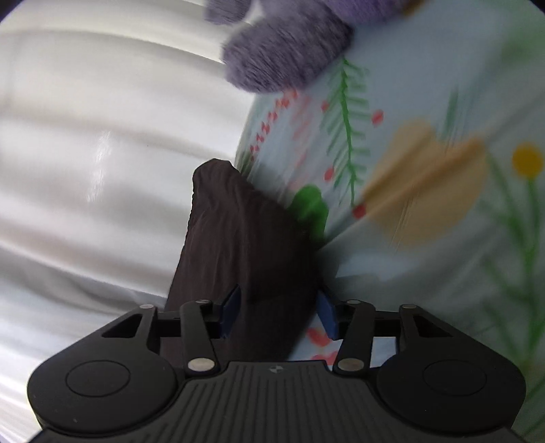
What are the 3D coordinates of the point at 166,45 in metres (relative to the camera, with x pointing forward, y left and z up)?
(0.313, 0.173, 0.303)

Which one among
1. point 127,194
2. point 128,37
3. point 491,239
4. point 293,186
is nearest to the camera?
point 491,239

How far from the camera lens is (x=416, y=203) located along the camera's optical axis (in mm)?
103

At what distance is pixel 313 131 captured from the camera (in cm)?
18.8

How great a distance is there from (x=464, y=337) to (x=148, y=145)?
0.471 metres

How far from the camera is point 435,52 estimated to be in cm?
8.8

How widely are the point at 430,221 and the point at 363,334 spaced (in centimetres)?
5.9

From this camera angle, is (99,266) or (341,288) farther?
(99,266)

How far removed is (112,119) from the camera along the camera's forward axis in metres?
0.340

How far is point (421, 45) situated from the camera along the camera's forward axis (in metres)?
0.096

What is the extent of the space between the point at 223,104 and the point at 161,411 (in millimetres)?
460

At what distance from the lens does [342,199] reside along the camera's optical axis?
0.152 meters

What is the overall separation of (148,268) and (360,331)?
51.7cm

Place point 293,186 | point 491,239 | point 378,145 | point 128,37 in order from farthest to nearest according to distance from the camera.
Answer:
point 128,37 → point 293,186 → point 378,145 → point 491,239

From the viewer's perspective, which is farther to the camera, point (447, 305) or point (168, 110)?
point (168, 110)

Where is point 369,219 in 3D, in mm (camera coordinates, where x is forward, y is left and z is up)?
(131, -52, 5)

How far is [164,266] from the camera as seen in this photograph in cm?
51.2

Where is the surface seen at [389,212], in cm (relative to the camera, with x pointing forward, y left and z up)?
(11.8, -5.9, 0.8)

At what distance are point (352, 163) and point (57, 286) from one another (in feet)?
1.981

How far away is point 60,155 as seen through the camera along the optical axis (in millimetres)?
319

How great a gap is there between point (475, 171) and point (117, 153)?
0.470 meters

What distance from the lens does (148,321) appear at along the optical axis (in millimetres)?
74
